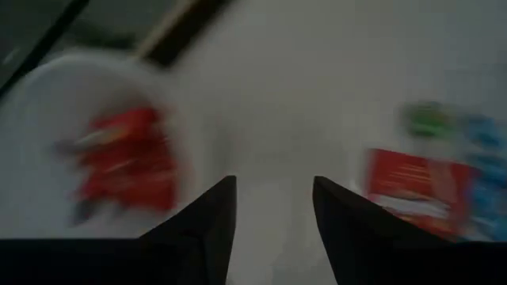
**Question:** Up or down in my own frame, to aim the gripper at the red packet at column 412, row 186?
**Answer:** It's down.

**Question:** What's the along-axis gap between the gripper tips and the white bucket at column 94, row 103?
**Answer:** 10.8 centimetres more.

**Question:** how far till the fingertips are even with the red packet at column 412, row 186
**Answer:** Approx. 11.3 centimetres.

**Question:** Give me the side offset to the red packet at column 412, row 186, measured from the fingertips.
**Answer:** I'd say 13.5 centimetres right.

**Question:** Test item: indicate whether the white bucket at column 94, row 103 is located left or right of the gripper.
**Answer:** Left, as far as I can tell.

